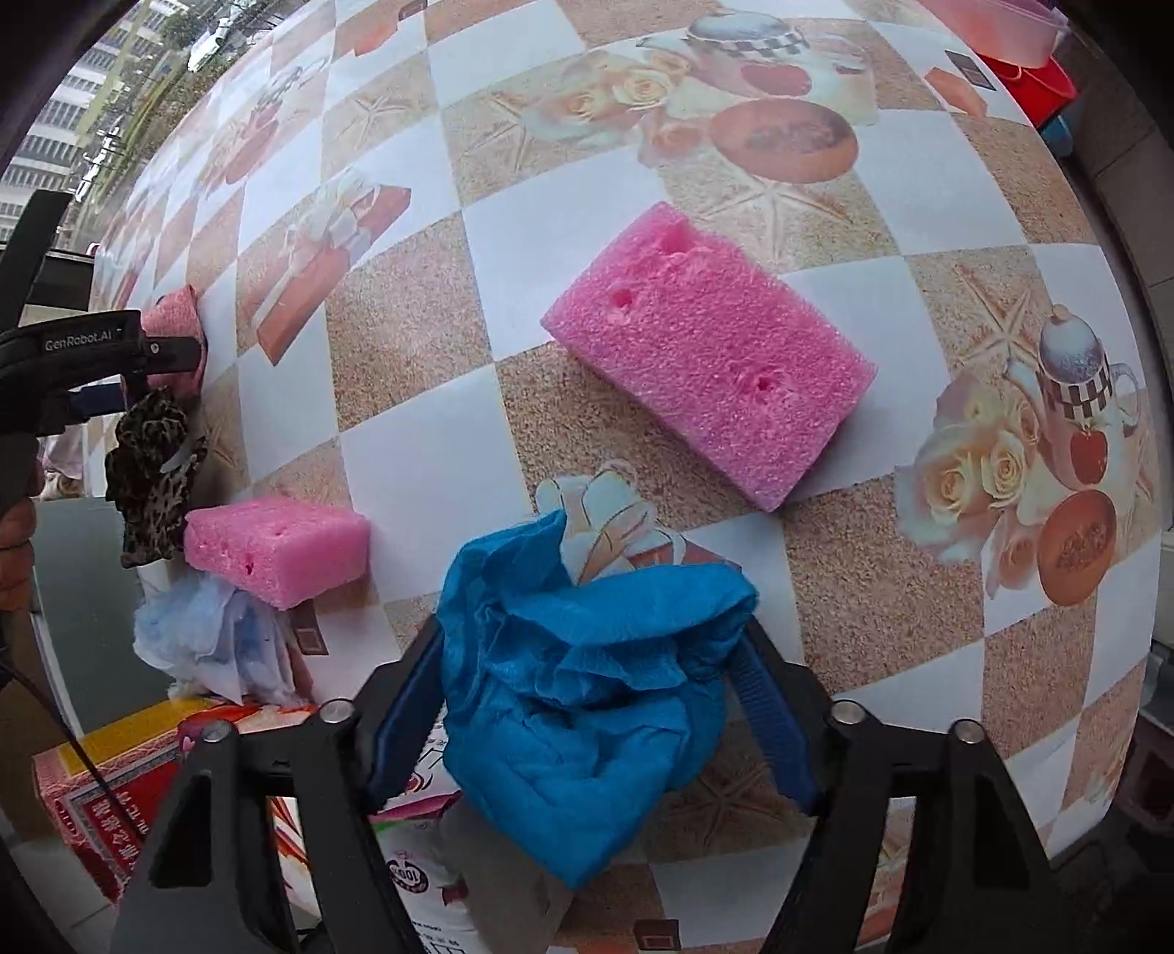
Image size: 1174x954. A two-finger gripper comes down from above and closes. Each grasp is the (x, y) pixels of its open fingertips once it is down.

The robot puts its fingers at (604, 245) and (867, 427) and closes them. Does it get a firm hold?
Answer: Yes

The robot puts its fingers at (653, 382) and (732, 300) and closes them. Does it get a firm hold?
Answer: No

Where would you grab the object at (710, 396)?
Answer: [[630, 455], [785, 267]]

